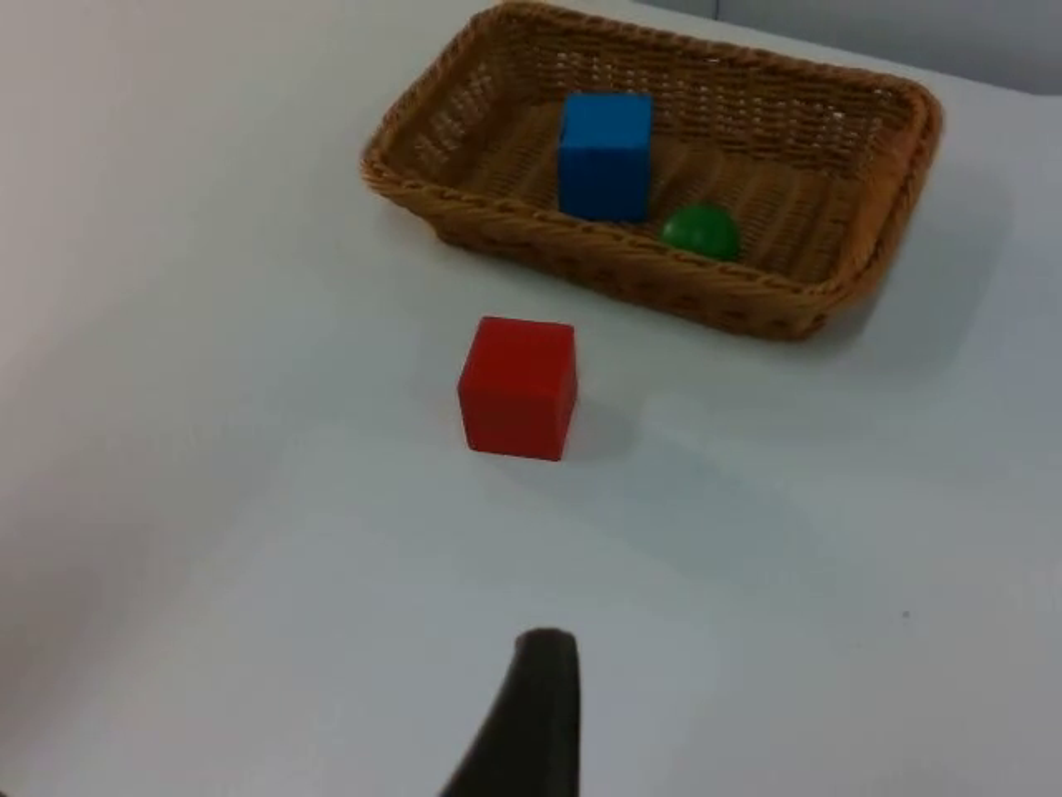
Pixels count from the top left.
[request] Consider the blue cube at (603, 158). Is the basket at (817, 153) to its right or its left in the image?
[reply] right
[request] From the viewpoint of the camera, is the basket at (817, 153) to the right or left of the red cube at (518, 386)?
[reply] right
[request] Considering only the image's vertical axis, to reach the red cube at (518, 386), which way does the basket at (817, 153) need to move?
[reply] down
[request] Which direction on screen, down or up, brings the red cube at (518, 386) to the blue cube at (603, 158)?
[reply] up
